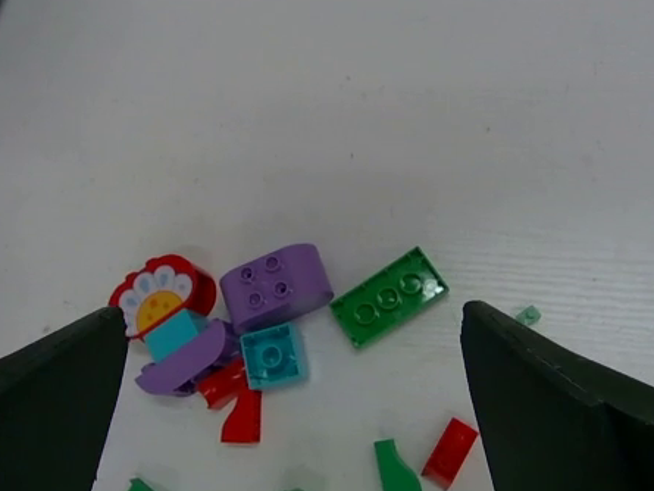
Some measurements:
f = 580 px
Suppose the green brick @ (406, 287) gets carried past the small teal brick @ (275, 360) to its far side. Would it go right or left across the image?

left

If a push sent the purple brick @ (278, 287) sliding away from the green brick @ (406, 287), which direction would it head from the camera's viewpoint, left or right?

left

